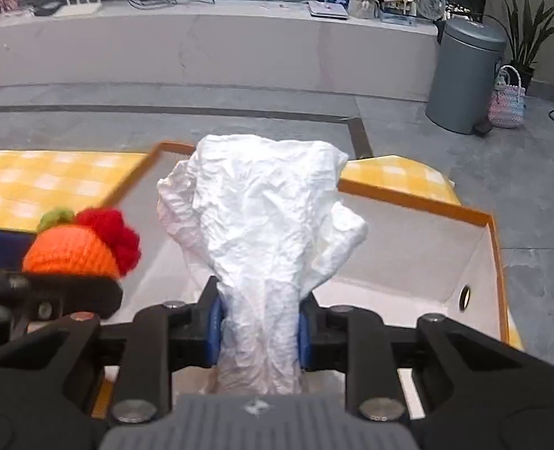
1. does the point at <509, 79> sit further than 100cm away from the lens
Yes
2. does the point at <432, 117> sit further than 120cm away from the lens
Yes
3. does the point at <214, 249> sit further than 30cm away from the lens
No
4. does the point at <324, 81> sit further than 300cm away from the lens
No
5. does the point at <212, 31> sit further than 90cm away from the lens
Yes
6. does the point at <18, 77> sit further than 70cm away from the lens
Yes
